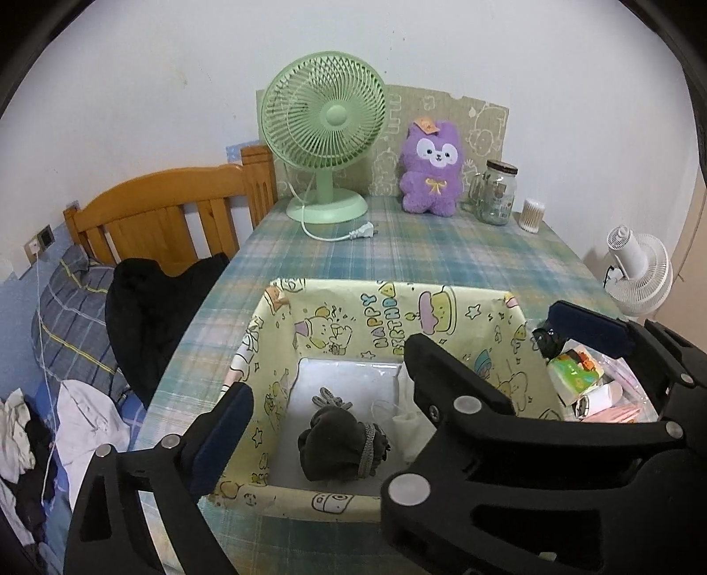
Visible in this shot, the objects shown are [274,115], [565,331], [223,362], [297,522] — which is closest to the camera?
[565,331]

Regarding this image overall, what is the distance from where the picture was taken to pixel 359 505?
9.0 centimetres

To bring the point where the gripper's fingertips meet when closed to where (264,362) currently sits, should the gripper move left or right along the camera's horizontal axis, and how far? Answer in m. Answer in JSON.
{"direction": "left", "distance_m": 0.061}

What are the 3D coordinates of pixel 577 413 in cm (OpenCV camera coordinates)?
(23.6, 11.1, 20.3)

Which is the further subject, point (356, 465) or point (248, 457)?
point (356, 465)

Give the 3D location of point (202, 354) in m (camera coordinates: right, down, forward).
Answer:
(-0.172, 0.049, 0.266)

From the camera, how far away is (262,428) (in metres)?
0.155

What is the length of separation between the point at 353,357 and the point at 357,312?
0.052 metres

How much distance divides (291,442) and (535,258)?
504 millimetres

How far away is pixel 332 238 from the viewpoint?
45.4 cm

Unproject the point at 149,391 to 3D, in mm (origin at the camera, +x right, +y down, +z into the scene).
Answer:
(-503, 199, 498)

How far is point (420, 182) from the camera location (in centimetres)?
50.4

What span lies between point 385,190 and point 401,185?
0.266 feet

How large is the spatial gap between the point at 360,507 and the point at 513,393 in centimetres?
13.4

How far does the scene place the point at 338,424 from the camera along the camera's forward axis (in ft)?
0.533

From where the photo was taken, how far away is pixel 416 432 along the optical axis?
0.172 metres

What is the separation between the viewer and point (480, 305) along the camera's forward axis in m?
0.200

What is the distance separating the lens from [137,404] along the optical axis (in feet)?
1.611

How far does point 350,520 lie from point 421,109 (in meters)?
0.675

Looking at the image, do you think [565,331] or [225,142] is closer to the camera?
[565,331]

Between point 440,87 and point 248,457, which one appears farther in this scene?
point 440,87

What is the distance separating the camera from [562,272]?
0.407 meters

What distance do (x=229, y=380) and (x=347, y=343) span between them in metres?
0.114

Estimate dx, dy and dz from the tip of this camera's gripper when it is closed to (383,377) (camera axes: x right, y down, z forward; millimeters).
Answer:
(25, 26, 109)

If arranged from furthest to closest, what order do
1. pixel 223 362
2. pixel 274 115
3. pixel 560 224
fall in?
1. pixel 560 224
2. pixel 274 115
3. pixel 223 362

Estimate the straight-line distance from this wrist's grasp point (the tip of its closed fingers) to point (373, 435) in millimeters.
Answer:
58

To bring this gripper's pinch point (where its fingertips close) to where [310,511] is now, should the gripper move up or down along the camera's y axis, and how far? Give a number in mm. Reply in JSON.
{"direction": "down", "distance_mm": 47}
